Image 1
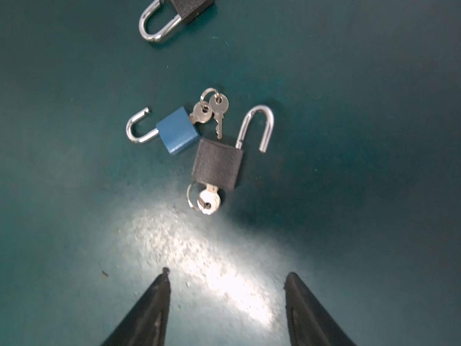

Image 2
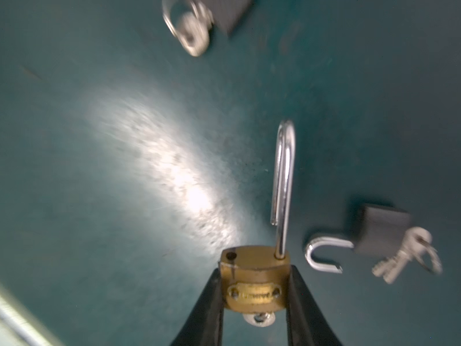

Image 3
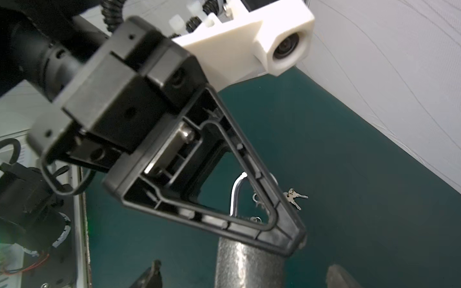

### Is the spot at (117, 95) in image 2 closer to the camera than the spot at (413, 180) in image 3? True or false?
true

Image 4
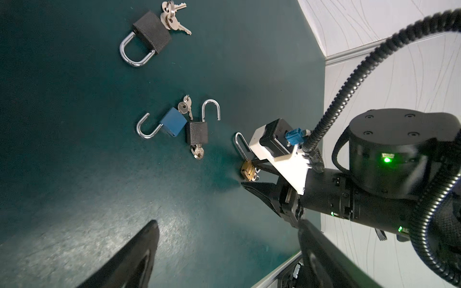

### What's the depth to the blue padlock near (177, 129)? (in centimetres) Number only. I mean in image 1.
14.4

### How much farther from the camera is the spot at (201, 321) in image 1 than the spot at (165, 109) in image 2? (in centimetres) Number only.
2.8

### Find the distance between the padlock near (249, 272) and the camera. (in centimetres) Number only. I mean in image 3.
9.1

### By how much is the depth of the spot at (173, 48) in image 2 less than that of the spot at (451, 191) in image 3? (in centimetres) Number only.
32.8

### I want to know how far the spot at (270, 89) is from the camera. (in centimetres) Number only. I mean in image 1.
14.5

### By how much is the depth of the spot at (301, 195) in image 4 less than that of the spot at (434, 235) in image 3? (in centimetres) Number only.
16.6

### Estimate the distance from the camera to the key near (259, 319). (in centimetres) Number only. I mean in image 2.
9.1

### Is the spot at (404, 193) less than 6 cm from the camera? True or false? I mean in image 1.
false

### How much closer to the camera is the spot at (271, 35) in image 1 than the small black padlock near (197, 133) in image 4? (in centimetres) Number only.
7.1

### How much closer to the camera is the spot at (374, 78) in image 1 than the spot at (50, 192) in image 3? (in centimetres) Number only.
20.7

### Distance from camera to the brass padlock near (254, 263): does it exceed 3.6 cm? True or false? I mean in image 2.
true

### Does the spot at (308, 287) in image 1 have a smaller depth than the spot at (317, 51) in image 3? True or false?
true

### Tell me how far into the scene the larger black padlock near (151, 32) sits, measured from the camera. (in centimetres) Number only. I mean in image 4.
17.3

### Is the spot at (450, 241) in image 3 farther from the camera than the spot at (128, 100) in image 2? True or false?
true

